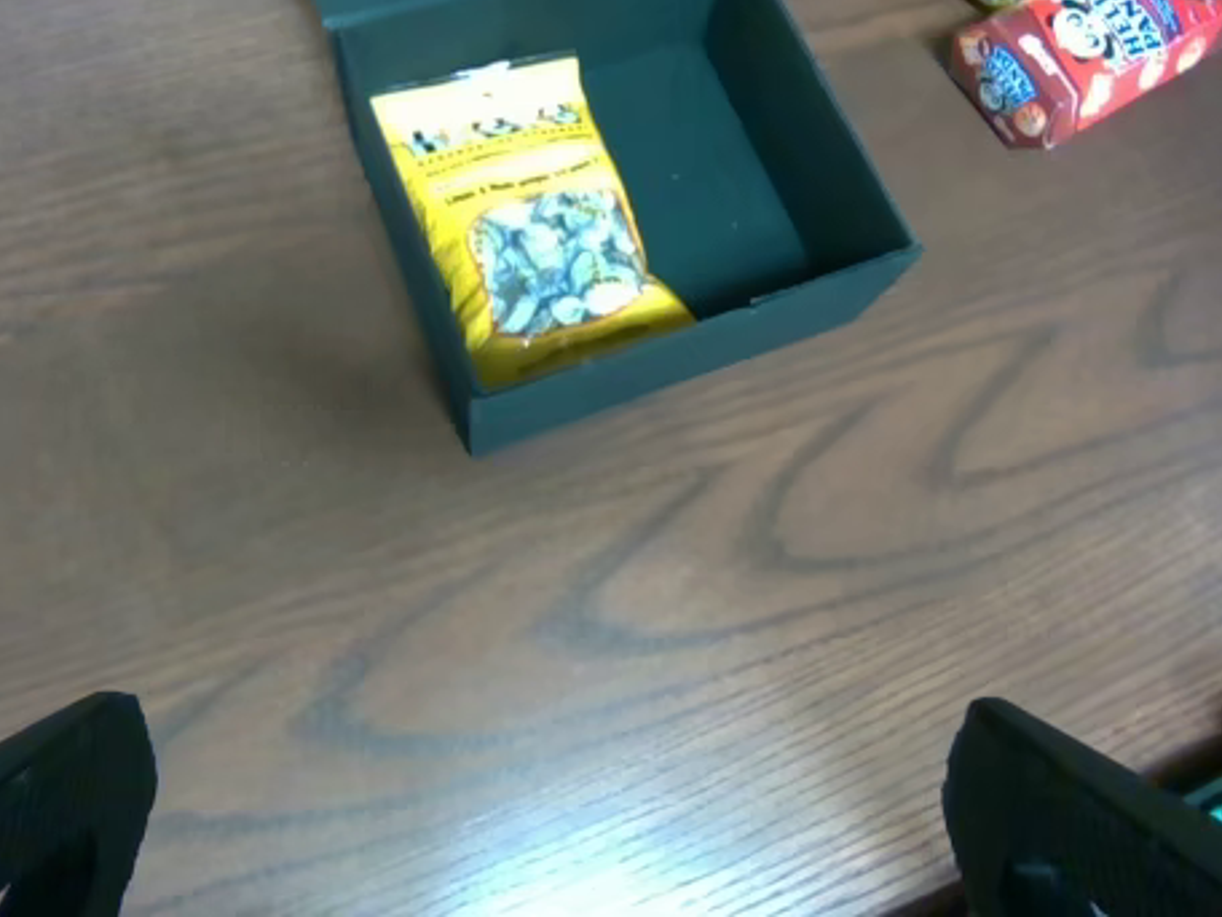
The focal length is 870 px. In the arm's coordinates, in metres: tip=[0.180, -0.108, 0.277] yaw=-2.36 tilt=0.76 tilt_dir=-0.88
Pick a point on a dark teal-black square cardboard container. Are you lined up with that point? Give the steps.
Dark teal-black square cardboard container: pixel (778, 237)
Going straight down, the gripper lands at: (482, 717)
Gap right in the picture ≈ 0.145 m
Gap up in the picture ≈ 0.235 m
Picture right, in the arm's axes = (cos(yaw), sin(yaw)) = (cos(-2.36), sin(-2.36)) = (-0.710, -0.704)
Picture up, in the arm's axes = (-sin(yaw), cos(yaw)) = (0.704, -0.710)
Move = gap right × picture right + gap up × picture up = 0.145 × (-0.710, -0.704) + 0.235 × (0.704, -0.710) = (0.062, -0.269) m
Goal = tip + move = (0.180, -0.108) + (0.062, -0.269) = (0.242, -0.377) m
Distance to move = √(0.062² + (-0.269)²) = 0.276 m
Lined up (within 0.02 m)? 0.276 ≥ 0.02, so no
